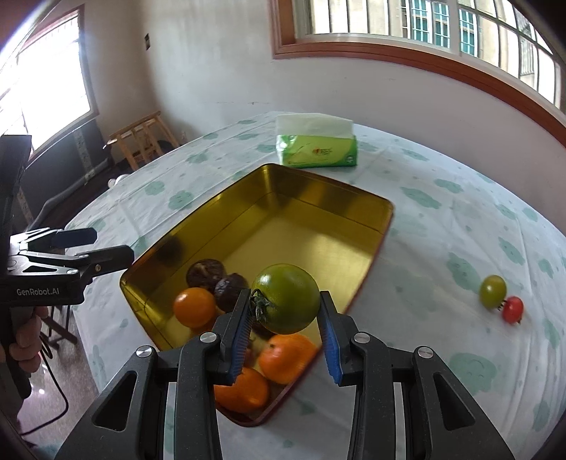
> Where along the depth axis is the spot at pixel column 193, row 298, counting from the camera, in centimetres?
The camera is 16.5 centimetres from the spot at pixel column 193, row 298.
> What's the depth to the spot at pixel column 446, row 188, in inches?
Somewhere near 12.1 inches.
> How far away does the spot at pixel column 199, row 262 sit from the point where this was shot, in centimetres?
20.2 centimetres from the camera.
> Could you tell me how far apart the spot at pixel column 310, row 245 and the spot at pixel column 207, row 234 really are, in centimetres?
The distance is about 11.9 centimetres.
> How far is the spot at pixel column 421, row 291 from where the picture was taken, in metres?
Its depth is about 0.185 metres.
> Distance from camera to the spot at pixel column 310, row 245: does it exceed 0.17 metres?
Yes
